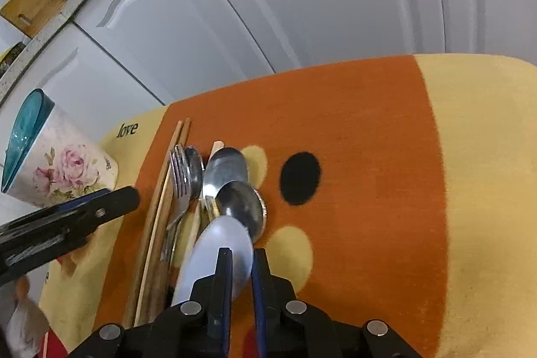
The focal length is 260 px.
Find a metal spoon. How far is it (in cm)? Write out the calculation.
Pixel: (236, 200)
Edges: (222, 187), (265, 225)
Span in pixels = sqrt((265 - 222)^2 + (225 - 187)^2) = 57 px
Real span ≈ 3.4 cm
Distance from the camera = focal length * real span / span in pixels = 260 * 3.4 / 57 = 15.5 cm
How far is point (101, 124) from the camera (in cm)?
70.8
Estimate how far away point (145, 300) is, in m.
0.169
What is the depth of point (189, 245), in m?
0.175
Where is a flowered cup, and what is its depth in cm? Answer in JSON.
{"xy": [53, 164], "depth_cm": 21.2}
